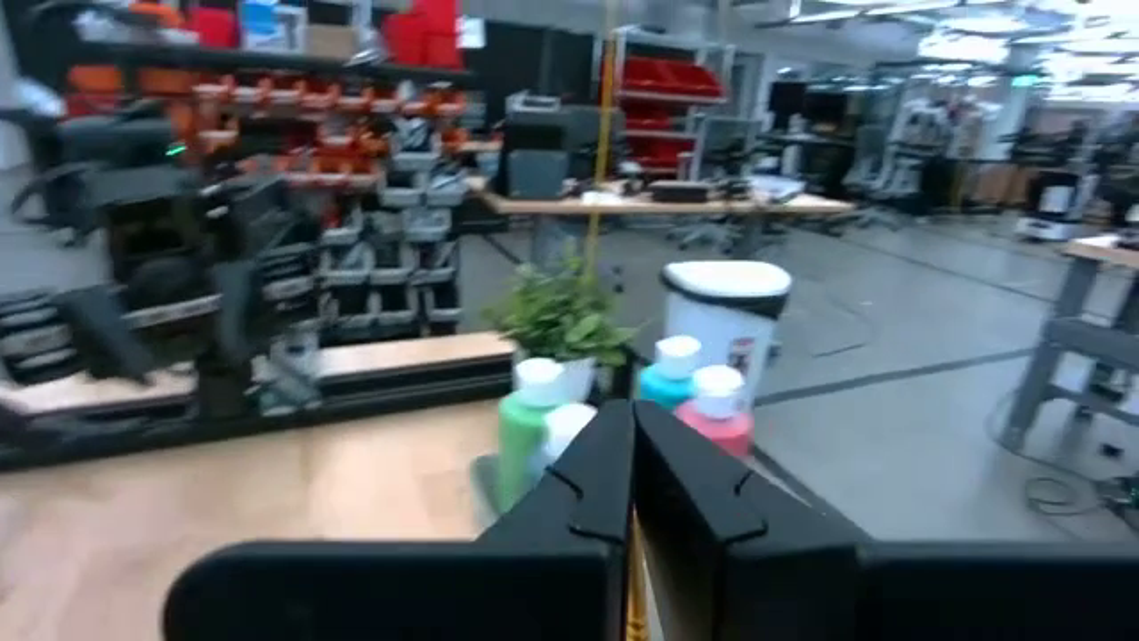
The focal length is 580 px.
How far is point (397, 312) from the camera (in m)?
2.213
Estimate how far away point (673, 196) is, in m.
2.486
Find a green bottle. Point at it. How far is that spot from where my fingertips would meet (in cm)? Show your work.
Where the fingertips would meet: at (627, 422), depth: about 10.9 cm
Green bottle: at (531, 401), depth: about 36.0 cm
Ahead = object depth - fingertip depth = 36.0 - 10.9 = 25.1 cm
Right of the fingertips: about -3.6 cm
Down from the fingertips: about 3.0 cm
Total distance = sqrt(ahead^2 + right^2 + down^2) = sqrt(25.1^2 + (-3.6)^2 + 3.0^2) = 25.5 cm
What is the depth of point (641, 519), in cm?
9.0
